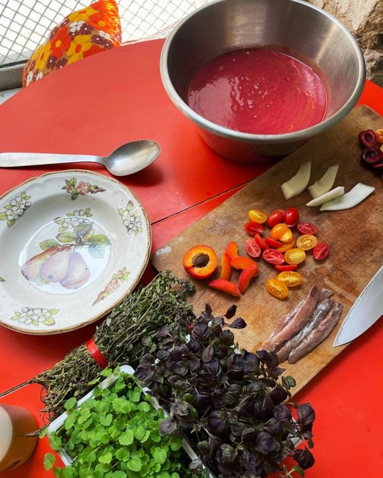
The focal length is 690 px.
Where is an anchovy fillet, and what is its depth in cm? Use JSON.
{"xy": [297, 319], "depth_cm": 77.1}
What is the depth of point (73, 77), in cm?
98.6
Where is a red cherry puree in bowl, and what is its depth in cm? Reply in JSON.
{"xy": [258, 92], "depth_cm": 89.0}
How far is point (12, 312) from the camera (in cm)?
76.3
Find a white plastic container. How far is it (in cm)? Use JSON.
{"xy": [89, 395], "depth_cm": 67.8}
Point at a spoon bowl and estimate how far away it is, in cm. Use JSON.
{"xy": [131, 157], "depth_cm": 89.3}
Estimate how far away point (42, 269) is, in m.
0.815
